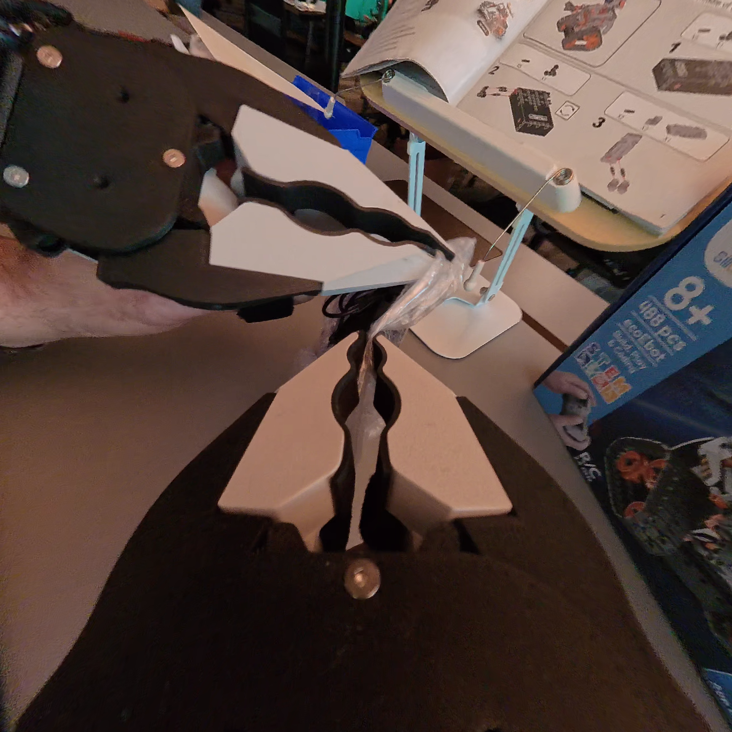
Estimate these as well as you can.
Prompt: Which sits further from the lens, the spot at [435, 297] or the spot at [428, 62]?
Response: the spot at [428, 62]

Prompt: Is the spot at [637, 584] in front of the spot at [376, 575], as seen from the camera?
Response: no

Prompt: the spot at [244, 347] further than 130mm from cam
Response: yes

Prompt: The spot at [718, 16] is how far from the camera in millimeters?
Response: approx. 192mm

